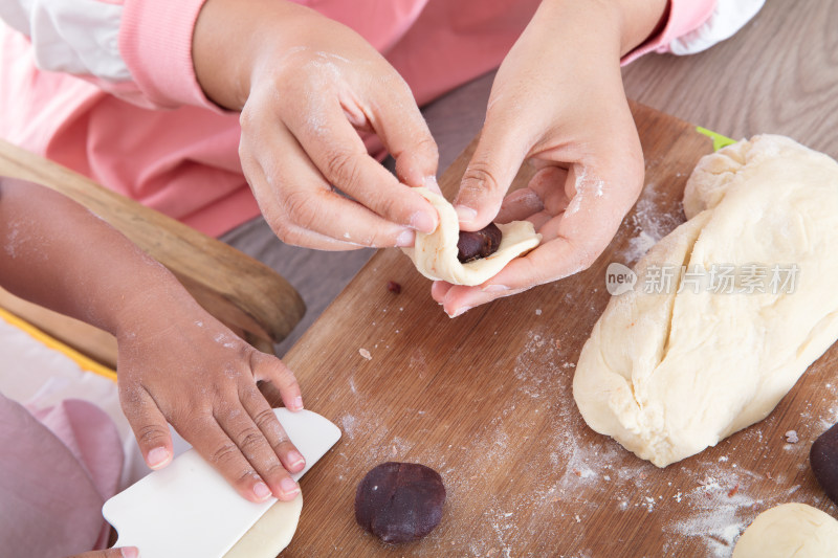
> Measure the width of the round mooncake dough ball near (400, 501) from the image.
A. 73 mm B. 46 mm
B.
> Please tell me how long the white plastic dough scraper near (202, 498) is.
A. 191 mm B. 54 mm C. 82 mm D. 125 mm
D.
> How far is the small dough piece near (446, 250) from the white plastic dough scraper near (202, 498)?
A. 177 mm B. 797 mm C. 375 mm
A.
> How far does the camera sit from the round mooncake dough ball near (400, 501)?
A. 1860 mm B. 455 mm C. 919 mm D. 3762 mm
B.
